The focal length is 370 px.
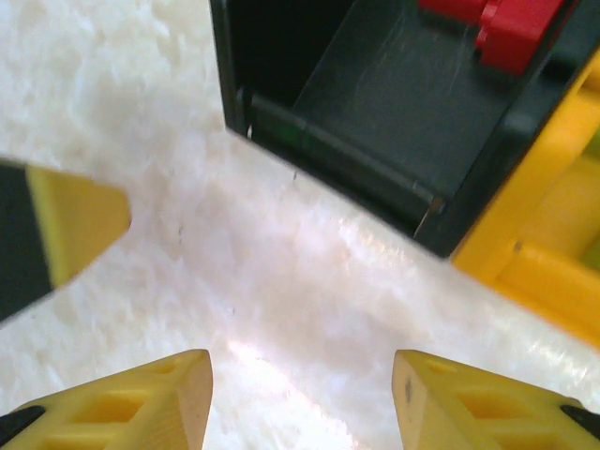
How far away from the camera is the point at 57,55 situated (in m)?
0.27

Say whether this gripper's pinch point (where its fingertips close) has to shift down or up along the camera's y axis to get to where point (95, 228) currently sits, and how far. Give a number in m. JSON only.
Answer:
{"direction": "up", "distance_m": 0.036}

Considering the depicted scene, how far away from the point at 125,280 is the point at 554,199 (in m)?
0.24

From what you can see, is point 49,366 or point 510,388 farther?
point 49,366

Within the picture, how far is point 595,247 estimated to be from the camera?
14.9 centimetres

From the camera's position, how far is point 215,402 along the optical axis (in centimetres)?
20.8

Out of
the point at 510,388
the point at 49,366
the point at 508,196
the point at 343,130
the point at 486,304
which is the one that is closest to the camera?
the point at 510,388

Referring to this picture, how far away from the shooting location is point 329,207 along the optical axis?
194mm

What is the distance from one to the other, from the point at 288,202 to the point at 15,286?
0.423 feet

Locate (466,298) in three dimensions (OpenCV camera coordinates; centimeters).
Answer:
(7.6, 3.2, 16.8)

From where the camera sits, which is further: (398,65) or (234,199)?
(234,199)

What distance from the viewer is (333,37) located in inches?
7.70

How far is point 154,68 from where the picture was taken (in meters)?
0.24

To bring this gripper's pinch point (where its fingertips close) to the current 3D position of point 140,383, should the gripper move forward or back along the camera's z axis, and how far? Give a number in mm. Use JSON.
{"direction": "back", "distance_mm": 22}

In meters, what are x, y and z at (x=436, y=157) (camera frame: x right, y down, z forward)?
(0.065, -0.034, 0.174)

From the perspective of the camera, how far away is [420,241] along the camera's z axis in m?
0.14

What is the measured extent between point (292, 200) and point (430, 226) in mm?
87

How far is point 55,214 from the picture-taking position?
0.10 meters

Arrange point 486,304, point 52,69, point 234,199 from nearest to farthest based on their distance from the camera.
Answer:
point 486,304 → point 234,199 → point 52,69

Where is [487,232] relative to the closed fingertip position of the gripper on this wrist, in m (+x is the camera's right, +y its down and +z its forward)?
(0.059, -0.034, 0.024)

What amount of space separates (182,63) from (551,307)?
23.5 cm

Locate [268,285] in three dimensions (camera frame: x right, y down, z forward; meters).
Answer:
(-0.017, 0.031, 0.202)

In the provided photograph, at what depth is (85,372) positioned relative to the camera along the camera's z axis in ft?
0.79

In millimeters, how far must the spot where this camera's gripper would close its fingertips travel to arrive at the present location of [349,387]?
103

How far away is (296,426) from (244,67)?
0.18 meters

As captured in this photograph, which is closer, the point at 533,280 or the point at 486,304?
the point at 533,280

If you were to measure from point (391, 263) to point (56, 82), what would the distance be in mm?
274
